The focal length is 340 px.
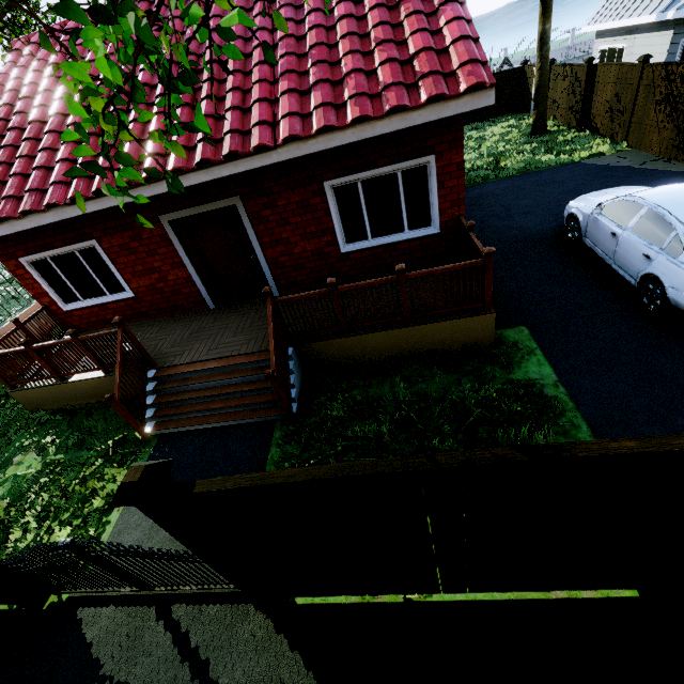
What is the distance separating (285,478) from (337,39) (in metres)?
7.16

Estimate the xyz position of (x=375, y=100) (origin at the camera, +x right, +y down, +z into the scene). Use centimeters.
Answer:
(52, -370, 525)

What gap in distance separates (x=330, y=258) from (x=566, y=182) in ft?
28.8

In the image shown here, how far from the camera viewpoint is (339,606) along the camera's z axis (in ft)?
12.3

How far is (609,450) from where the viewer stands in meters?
1.92

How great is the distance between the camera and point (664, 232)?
6.62 metres

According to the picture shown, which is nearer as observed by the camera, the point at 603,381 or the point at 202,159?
the point at 603,381

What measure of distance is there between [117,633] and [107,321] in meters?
6.82

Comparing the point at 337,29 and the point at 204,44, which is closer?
the point at 337,29

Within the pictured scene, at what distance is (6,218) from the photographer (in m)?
6.58

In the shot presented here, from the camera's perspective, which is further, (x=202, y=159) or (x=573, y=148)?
(x=573, y=148)

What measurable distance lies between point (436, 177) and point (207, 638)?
743 centimetres

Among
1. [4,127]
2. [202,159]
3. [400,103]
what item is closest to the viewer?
[400,103]

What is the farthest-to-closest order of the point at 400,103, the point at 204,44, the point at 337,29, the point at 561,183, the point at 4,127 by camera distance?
the point at 561,183 > the point at 4,127 > the point at 204,44 > the point at 337,29 > the point at 400,103

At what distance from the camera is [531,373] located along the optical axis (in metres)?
5.42

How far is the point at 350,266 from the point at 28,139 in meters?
7.06

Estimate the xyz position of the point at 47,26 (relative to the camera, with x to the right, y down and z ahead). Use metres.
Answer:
(-1.86, -1.99, 2.16)

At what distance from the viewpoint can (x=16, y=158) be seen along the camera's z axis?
6.87 metres

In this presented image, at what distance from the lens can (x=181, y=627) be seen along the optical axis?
3.94 meters

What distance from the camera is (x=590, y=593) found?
3.34m

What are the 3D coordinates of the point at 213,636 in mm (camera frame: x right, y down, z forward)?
(-1431, 3272, 3801)

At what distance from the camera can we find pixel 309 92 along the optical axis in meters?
5.66

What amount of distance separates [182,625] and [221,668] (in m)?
0.72
